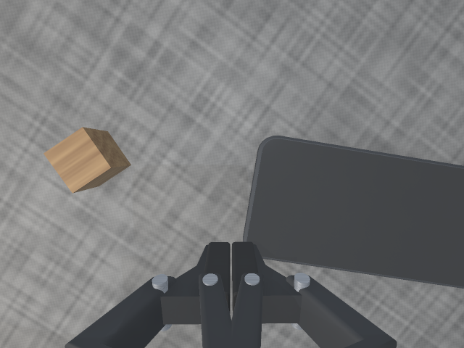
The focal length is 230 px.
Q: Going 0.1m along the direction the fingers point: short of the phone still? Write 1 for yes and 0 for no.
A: 0
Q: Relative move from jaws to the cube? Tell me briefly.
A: Travel 0.074m left, 0.032m up and 0.036m forward.
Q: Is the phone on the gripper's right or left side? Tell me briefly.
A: I'd say right.
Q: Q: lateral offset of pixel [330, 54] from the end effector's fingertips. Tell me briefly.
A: 0.061m right, roughly.
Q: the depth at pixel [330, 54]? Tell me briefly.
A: Roughly 0.139m from the viewpoint.
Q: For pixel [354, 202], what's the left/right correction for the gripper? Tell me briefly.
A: Approximately 0.076m right.
